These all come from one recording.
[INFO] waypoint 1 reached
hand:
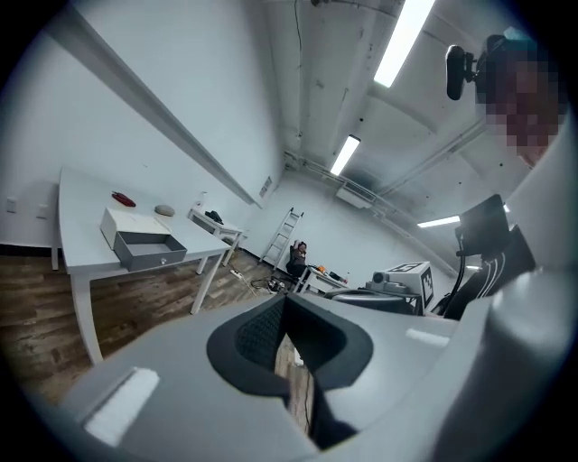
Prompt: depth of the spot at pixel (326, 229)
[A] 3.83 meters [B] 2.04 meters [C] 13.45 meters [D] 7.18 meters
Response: [A] 3.83 meters

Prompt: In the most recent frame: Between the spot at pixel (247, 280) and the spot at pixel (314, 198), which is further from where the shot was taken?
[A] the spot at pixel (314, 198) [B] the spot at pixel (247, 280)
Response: [A] the spot at pixel (314, 198)

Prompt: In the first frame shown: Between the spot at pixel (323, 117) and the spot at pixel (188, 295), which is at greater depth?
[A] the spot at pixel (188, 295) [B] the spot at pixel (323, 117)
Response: [B] the spot at pixel (323, 117)

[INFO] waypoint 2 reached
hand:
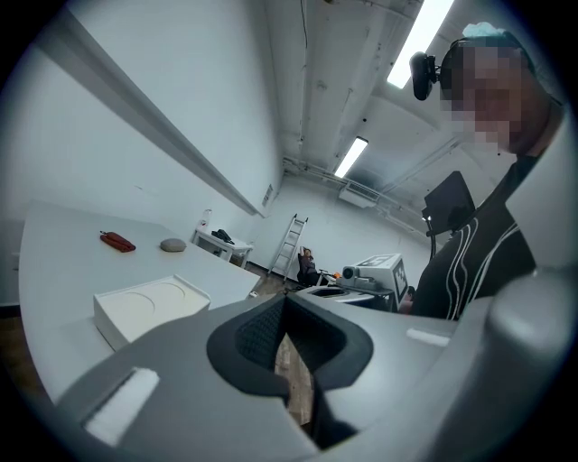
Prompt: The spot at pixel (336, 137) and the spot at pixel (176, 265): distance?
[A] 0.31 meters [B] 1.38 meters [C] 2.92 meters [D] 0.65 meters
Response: [C] 2.92 meters

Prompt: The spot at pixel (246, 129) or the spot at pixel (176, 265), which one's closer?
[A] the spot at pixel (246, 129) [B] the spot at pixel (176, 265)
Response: [B] the spot at pixel (176, 265)

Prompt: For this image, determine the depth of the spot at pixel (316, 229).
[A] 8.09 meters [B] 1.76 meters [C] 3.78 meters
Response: [C] 3.78 meters

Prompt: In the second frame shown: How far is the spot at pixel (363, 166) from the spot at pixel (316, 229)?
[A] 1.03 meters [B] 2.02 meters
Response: [B] 2.02 meters

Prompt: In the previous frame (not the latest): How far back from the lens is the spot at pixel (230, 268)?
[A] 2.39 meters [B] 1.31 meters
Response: [A] 2.39 meters

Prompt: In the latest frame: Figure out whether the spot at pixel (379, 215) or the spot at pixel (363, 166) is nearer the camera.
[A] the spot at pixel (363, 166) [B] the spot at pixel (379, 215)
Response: [A] the spot at pixel (363, 166)

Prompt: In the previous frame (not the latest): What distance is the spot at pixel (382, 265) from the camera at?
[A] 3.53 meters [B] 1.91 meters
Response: [A] 3.53 meters

